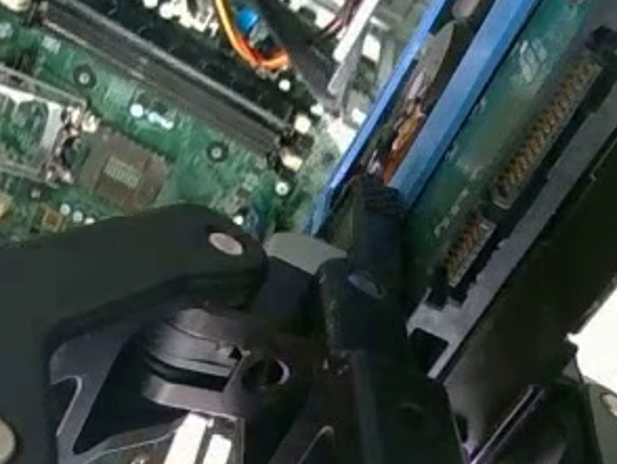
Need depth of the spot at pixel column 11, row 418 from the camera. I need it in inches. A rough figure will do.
3 inches
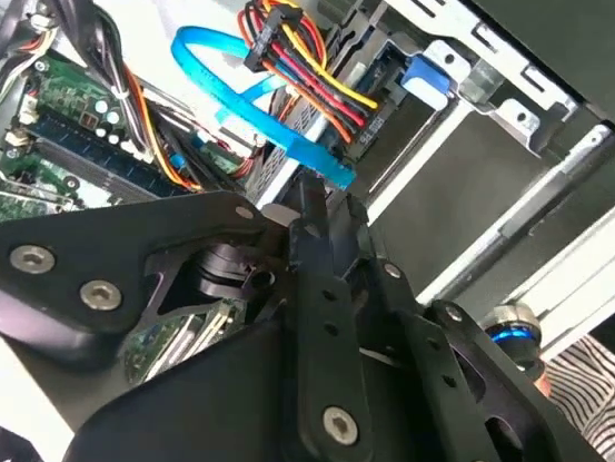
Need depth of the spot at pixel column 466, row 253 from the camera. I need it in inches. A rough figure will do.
7 inches
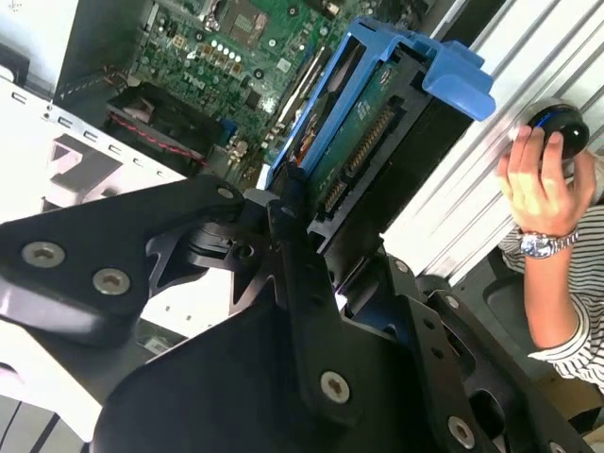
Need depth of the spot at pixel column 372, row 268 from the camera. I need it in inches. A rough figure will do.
5 inches
